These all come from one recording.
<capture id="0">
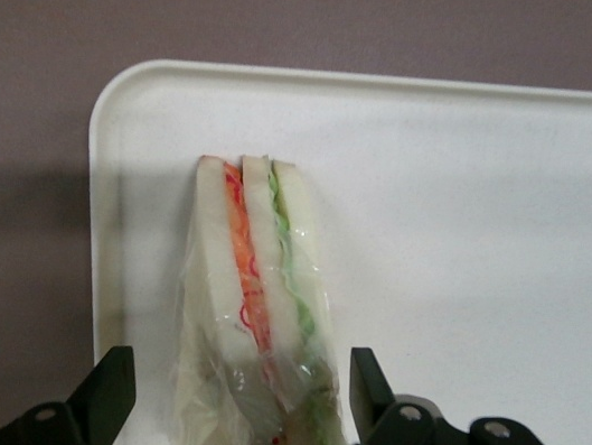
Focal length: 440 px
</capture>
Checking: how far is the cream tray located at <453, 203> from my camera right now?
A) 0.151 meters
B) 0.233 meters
B) 0.233 meters
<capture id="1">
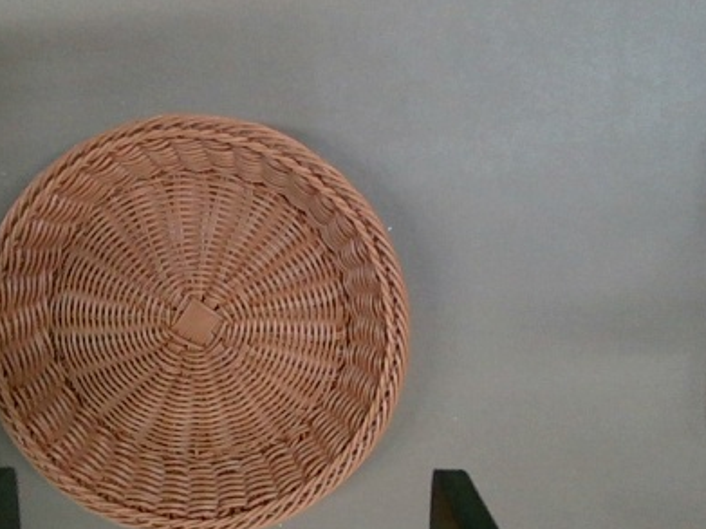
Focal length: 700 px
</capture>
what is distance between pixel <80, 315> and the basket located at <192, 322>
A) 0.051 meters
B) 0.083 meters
B) 0.083 meters
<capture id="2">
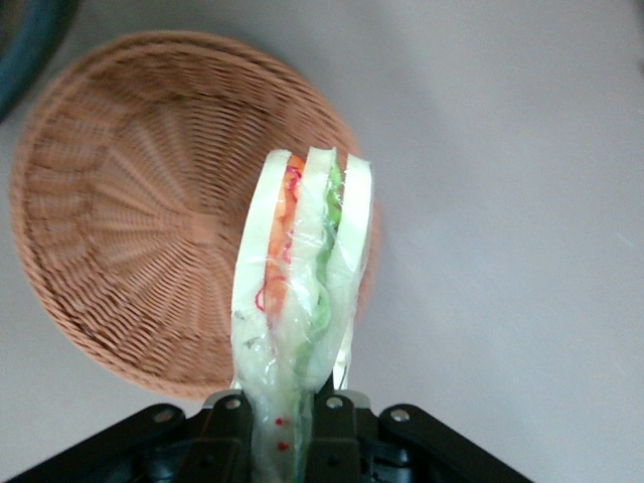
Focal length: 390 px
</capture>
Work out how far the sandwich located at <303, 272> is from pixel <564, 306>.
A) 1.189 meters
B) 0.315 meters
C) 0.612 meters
B) 0.315 meters
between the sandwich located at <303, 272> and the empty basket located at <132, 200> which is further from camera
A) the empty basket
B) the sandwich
A) the empty basket
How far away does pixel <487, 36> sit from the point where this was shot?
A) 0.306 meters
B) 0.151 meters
A) 0.306 meters
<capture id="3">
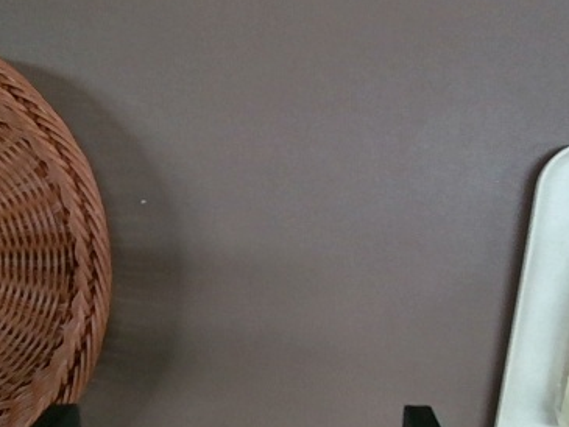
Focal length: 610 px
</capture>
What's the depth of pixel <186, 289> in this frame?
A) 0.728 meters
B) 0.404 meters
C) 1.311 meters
B) 0.404 meters
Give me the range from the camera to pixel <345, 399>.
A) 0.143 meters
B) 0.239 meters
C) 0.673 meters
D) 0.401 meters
D) 0.401 meters
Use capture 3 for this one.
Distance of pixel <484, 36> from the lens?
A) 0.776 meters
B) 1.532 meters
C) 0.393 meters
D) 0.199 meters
C) 0.393 meters
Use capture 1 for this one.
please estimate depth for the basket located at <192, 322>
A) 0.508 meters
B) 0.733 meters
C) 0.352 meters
A) 0.508 meters
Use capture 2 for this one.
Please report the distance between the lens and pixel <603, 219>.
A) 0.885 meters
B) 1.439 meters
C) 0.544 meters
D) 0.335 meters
D) 0.335 meters
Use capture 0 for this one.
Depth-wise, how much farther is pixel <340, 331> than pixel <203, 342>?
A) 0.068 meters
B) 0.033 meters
A) 0.068 meters
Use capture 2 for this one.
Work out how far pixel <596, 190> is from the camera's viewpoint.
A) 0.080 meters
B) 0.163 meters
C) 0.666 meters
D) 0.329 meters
D) 0.329 meters
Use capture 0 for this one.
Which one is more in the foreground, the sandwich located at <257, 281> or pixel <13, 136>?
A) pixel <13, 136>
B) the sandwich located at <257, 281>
B) the sandwich located at <257, 281>
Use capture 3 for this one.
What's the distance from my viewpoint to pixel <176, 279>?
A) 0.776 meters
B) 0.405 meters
B) 0.405 meters
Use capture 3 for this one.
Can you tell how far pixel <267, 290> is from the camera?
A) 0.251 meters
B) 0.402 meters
B) 0.402 meters
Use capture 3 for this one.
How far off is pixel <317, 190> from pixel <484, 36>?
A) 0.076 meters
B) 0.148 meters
B) 0.148 meters
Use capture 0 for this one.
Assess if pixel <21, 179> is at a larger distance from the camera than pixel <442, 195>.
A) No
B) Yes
A) No
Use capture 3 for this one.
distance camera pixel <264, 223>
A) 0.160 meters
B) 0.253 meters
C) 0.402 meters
C) 0.402 meters
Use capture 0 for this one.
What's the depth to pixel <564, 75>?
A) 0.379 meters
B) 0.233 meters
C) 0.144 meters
B) 0.233 meters
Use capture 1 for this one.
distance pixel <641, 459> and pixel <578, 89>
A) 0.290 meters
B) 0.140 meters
A) 0.290 meters
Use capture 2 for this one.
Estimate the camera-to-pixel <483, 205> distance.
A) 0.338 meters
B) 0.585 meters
A) 0.338 meters
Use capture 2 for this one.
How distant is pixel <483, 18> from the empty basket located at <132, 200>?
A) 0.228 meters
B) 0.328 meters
B) 0.328 meters
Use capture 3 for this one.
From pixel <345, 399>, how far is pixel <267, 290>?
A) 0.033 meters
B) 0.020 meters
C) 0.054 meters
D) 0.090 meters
D) 0.090 meters
